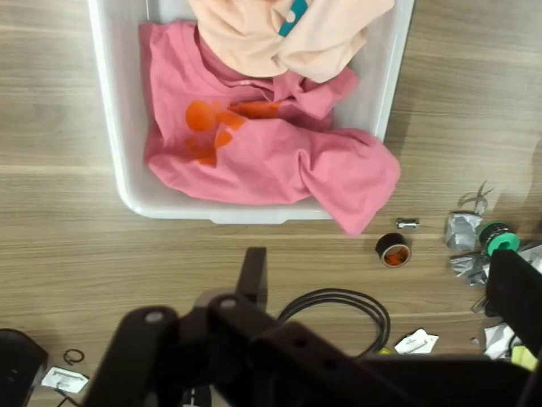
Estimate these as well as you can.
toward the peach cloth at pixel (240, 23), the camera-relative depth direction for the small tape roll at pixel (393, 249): closer
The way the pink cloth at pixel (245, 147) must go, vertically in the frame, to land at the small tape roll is down.
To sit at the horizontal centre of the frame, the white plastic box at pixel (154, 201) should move right.
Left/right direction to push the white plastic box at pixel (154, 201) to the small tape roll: right.
